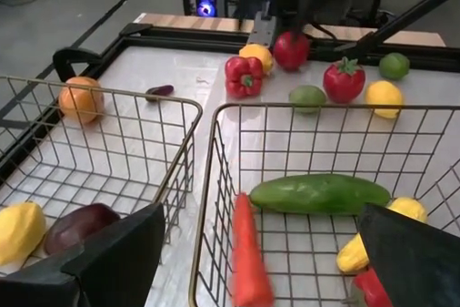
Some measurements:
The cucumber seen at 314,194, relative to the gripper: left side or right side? right
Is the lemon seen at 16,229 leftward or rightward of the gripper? left
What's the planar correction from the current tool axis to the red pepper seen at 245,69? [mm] right by 6 mm; up by 40 mm
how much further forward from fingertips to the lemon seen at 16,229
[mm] 168 mm
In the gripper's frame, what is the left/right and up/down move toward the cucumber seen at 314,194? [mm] right by 80 mm; down by 89 mm
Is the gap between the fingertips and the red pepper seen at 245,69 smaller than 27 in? yep
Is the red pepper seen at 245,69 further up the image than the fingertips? yep
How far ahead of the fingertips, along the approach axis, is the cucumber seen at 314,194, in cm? 20.9 cm
